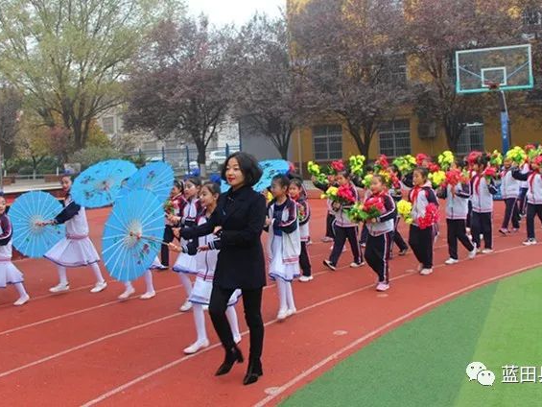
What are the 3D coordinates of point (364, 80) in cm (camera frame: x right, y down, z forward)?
(396, -524, 2736)

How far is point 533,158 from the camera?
1300 centimetres

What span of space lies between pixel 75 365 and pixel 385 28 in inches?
913

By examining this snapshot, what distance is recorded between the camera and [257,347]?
17.3 feet

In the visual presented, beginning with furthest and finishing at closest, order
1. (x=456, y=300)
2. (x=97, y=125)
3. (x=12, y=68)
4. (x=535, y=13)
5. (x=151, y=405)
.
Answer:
(x=97, y=125) > (x=12, y=68) > (x=535, y=13) > (x=456, y=300) > (x=151, y=405)

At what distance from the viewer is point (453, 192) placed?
34.6 ft

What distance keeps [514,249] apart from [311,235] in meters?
4.60

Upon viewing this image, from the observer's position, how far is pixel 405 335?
255 inches

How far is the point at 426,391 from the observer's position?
4912 millimetres

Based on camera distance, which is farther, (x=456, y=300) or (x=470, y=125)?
(x=470, y=125)

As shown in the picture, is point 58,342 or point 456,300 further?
point 456,300

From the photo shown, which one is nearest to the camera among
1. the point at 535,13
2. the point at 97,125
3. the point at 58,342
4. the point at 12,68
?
the point at 58,342

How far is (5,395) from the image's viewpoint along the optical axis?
17.2ft

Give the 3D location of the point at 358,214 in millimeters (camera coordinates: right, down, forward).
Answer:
(1180, 149, 8698)

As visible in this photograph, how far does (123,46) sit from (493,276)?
2943 centimetres

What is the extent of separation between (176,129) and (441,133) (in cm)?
1283

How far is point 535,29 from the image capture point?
25870mm

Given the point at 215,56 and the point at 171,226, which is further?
the point at 215,56

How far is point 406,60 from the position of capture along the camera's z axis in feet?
90.5

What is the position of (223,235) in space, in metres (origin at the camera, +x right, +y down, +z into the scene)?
(-0.37, 0.25, 5.04)

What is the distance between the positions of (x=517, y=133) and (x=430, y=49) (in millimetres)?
7327

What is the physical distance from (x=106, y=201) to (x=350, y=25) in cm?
2062

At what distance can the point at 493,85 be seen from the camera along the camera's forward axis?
19.1 metres
